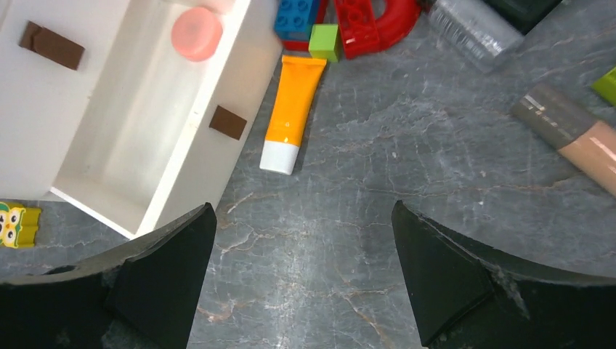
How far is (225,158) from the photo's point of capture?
0.303 m

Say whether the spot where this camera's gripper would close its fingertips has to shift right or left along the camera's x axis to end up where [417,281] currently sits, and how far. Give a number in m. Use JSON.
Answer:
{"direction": "right", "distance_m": 0.043}

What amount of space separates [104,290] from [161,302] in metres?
0.029

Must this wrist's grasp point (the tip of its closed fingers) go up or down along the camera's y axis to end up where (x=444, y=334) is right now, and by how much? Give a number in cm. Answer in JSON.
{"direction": "down", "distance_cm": 3.2}

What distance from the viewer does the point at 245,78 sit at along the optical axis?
28.4cm

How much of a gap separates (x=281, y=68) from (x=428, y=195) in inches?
7.50

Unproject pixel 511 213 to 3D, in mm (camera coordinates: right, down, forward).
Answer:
(162, 30, 247)

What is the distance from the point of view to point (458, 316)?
86 millimetres

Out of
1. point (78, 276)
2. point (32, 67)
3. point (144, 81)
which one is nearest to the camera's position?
point (78, 276)

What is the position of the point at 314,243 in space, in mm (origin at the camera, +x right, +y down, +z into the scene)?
(8, 62, 287)

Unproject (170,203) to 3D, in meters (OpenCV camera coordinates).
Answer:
(-0.111, 0.023, 0.256)

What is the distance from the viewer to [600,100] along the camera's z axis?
24.1 cm

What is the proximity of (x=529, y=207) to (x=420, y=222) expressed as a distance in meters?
0.184

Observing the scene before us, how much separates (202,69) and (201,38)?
1.26 inches

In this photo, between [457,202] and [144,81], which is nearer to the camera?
[457,202]

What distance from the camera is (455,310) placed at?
3.44 inches

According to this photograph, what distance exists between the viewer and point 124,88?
0.353m

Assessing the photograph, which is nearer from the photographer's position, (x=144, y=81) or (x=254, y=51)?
(x=254, y=51)

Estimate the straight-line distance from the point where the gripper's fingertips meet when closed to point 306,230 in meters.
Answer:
0.146

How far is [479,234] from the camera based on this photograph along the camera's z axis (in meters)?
0.251

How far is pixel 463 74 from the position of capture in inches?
10.72

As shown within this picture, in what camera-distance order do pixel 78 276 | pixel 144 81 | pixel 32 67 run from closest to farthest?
1. pixel 78 276
2. pixel 32 67
3. pixel 144 81

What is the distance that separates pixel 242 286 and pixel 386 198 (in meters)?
0.160

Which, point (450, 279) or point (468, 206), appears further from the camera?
point (468, 206)

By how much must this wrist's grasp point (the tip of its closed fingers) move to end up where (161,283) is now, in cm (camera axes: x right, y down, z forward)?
(-4.2, 1.6, -5.5)

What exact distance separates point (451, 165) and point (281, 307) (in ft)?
0.643

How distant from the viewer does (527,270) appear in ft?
0.237
